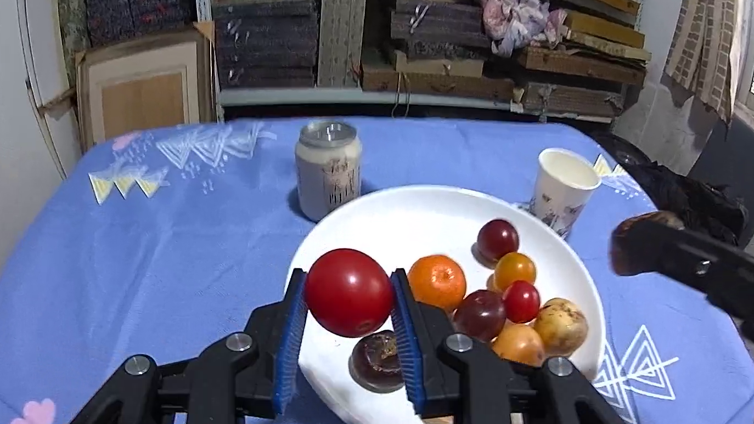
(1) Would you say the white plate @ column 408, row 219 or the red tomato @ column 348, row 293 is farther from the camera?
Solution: The white plate
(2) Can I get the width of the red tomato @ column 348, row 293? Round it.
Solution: 3 cm
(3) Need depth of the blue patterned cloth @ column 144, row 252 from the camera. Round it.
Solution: 29 cm
